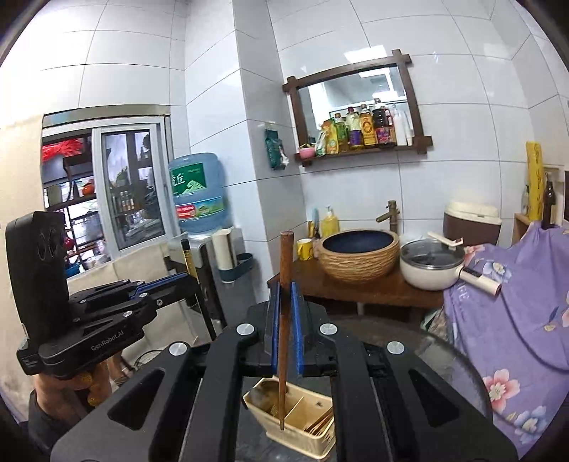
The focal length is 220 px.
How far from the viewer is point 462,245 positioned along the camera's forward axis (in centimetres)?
67.4

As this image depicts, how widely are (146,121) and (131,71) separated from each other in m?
0.373

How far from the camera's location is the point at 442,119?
2.534 ft

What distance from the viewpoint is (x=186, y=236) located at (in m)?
1.085

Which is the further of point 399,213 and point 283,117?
point 283,117

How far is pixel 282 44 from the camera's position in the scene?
42.52 inches

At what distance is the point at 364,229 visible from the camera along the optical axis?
1.102 m

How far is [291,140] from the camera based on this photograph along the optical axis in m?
1.232

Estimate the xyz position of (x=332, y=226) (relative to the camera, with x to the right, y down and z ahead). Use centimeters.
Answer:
(27.2, -1.9, 122.0)

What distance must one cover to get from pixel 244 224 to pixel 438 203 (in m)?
1.017

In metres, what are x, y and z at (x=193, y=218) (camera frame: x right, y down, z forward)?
(-0.426, -0.053, 0.971)

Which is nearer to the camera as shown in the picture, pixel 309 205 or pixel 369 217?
pixel 369 217

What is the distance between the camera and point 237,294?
1.103 meters

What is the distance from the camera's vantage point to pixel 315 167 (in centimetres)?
124.7

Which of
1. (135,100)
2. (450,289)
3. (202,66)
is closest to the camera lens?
(450,289)

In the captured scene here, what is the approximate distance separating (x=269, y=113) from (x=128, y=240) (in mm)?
1022

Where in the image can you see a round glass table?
(444, 359)

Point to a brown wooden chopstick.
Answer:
[285, 259]

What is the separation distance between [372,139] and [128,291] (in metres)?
1.094
